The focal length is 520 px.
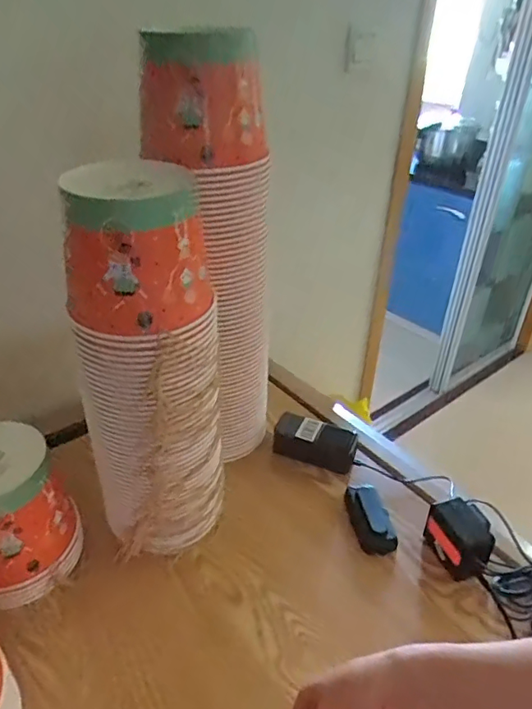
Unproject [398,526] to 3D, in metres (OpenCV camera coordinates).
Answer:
(0.188, 0.243, 0.742)

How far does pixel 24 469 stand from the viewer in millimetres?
603

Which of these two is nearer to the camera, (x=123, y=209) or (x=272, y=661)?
(x=123, y=209)

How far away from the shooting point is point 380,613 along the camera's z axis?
640mm

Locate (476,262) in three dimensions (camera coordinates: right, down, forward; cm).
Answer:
(89.3, -39.2, 222.6)

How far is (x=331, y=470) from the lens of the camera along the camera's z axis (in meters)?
0.83

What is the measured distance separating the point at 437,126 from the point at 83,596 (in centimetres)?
211.0

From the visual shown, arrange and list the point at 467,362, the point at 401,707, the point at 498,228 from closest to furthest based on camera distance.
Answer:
the point at 401,707 < the point at 498,228 < the point at 467,362

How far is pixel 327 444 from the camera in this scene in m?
0.82

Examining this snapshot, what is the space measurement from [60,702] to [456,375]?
231.4 centimetres

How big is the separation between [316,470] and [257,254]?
0.36 metres

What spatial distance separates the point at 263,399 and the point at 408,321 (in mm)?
2166

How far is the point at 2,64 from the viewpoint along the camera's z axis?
61.5cm

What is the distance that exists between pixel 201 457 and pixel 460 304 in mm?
2023

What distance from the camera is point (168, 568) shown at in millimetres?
663

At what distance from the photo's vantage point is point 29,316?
811mm

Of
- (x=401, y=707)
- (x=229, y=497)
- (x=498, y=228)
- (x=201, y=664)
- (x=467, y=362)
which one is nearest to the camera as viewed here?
(x=401, y=707)

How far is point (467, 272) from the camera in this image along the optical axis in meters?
2.27

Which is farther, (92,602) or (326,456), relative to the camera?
(326,456)

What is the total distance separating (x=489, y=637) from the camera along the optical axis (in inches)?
24.68

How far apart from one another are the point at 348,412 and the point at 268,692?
509 mm

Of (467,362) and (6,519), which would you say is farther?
(467,362)

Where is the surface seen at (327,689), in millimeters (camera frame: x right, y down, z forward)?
(49, 270, 422)
